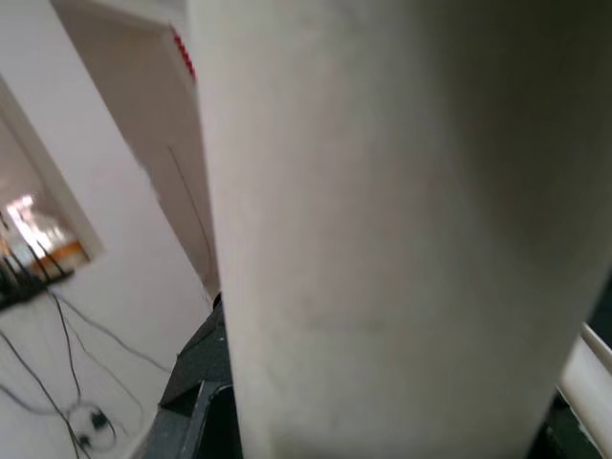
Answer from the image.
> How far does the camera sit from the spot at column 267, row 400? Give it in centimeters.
about 6.3 cm
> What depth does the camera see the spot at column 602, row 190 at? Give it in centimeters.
about 4.7 cm
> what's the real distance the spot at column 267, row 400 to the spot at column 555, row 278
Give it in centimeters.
about 4.6 cm
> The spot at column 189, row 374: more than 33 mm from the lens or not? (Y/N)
Y
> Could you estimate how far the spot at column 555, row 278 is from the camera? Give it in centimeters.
about 5.0 cm
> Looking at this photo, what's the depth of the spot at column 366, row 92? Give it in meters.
about 0.044 m
